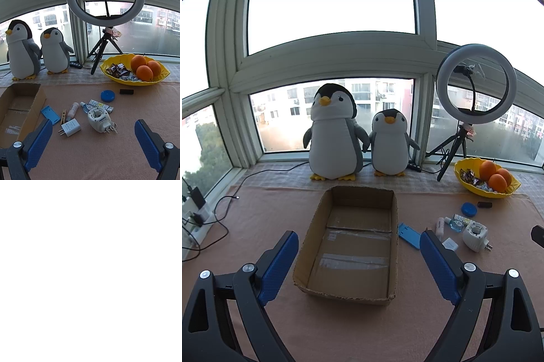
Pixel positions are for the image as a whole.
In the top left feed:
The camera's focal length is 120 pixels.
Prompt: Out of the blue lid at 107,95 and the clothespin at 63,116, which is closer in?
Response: The clothespin, it seems.

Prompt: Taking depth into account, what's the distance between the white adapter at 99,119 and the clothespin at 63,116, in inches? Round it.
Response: Estimated: 5 inches.

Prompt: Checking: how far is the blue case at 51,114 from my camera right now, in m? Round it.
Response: Around 0.37 meters.

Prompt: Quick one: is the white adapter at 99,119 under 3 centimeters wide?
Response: No

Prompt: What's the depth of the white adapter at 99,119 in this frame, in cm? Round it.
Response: About 30 centimeters.

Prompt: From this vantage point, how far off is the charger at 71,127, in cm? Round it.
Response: 32 centimeters or so.

